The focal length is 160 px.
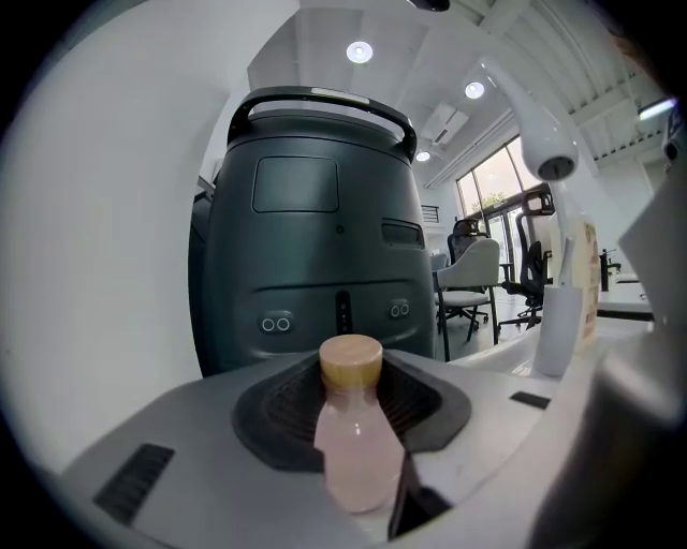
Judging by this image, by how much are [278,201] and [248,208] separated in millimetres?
56

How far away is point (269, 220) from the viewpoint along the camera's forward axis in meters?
0.255

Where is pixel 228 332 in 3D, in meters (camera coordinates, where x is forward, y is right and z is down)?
(0.232, -0.202, 0.103)

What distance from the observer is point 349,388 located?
7.6 centimetres

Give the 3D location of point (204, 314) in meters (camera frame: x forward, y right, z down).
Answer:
(0.240, -0.264, 0.078)

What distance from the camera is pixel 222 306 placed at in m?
0.236

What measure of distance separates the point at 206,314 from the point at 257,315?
11.0 cm

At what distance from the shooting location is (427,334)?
1.130 ft

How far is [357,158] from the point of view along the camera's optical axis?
0.313m

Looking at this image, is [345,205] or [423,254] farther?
[423,254]

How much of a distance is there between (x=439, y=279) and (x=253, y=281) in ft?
3.365

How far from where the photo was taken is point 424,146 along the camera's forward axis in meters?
4.172

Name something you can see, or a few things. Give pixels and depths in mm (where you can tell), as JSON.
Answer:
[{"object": "bottle", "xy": [353, 444]}, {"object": "dark round machine", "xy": [312, 236], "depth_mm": 272}]

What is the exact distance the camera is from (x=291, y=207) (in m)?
0.265

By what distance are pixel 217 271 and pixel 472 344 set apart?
65.57 inches

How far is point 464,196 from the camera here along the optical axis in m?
4.813

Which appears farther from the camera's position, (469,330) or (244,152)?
(469,330)

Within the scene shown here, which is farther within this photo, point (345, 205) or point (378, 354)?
point (345, 205)
